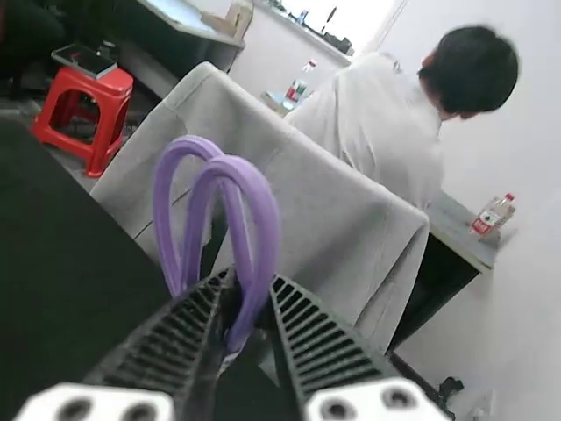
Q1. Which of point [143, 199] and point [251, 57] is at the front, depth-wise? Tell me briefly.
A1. Closer: point [143, 199]

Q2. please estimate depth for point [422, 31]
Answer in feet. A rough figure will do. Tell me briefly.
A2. Approximately 6 feet.

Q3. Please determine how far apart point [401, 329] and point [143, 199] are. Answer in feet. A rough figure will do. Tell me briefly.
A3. It comes to 5 feet.

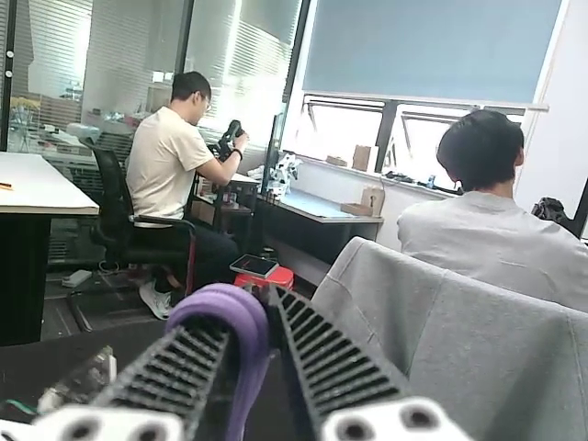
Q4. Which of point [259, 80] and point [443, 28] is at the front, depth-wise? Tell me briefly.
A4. Closer: point [443, 28]

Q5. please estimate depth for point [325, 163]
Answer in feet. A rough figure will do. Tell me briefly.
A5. Approximately 11 feet.

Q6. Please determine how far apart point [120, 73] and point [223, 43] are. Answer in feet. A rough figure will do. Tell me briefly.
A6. It comes to 3 feet.

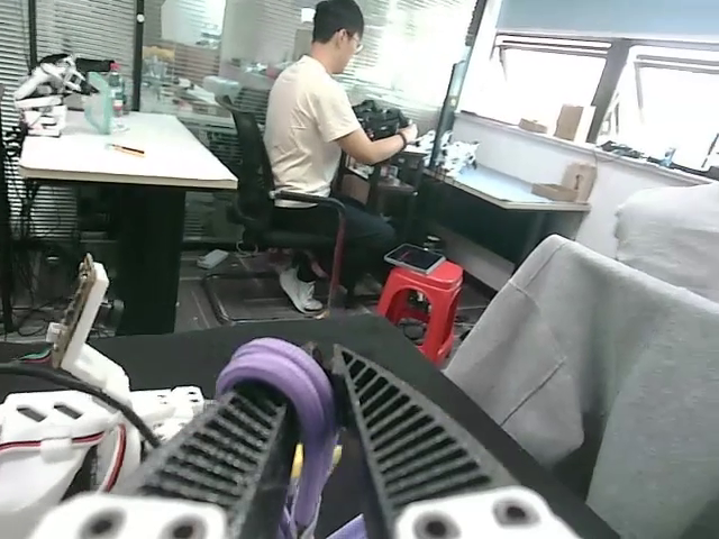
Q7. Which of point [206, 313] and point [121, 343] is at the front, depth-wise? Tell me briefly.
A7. Closer: point [121, 343]

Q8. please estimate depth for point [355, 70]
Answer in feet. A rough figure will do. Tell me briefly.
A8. Approximately 10 feet.

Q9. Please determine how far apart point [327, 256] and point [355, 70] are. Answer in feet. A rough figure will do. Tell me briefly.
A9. It comes to 4 feet.

